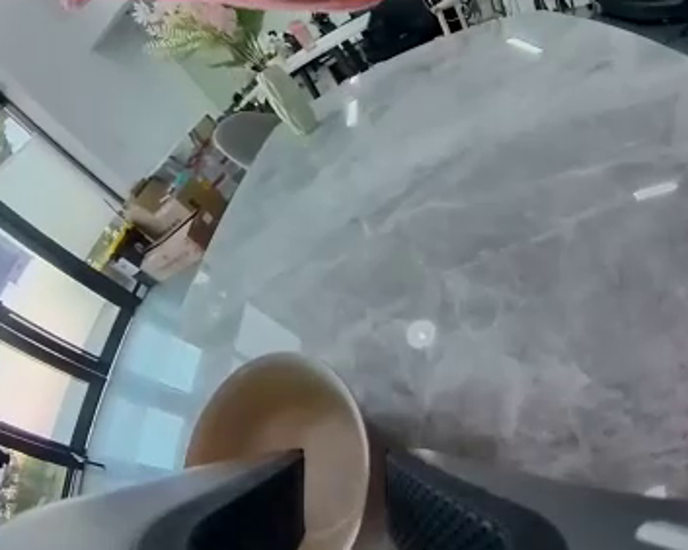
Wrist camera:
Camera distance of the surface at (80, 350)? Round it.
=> 79 inches.
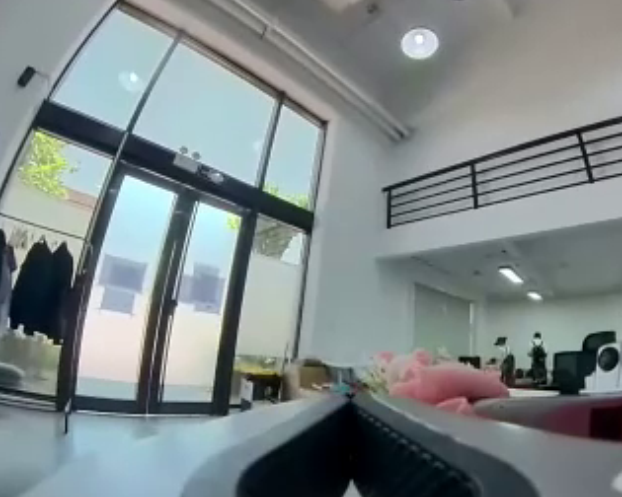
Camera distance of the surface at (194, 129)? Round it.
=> 127 inches.
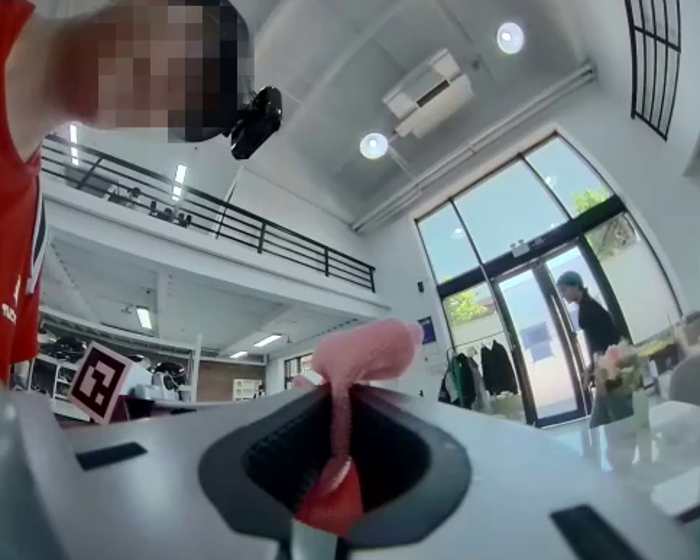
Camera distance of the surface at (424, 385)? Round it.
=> 127 inches.
